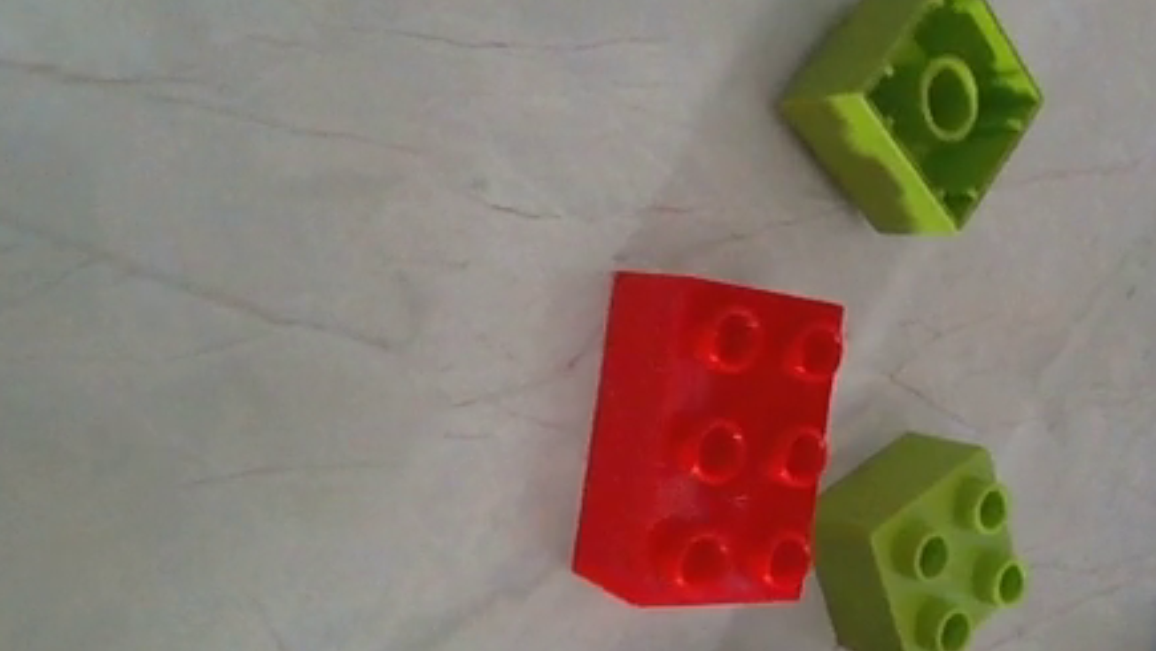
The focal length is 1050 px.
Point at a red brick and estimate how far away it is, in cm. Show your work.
Position in the image: (710, 439)
Edge pixels: (685, 605), (731, 284)
Size in pixels = sqrt((731 - 685)^2 + (605 - 284)^2) = 324 px
Physical size ≈ 4.7 cm
Depth = focal length * physical size / size in pixels = 1050 * 4.7 / 324 = 15.2 cm
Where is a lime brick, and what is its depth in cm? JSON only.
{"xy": [923, 554], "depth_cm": 18.2}
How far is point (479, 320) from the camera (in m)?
0.150
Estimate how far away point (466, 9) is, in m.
0.143
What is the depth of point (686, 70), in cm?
16.5
